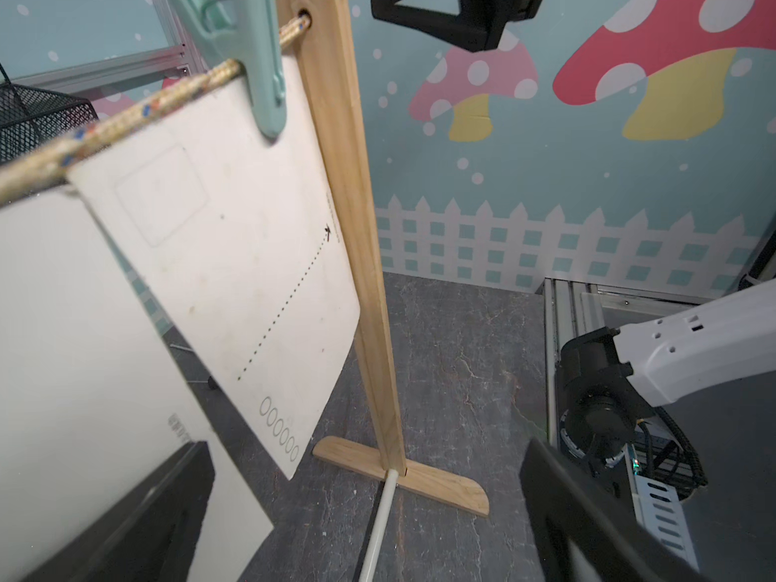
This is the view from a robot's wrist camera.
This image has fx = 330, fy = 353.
the teal clothespin in-plane gripper correction	Left 3.1 cm; up 10.0 cm.
the teal clothespin distance from viewpoint	9.0 cm.
the white rod vert. offset from the gripper's centerline, wrist cam	Down 31.0 cm.
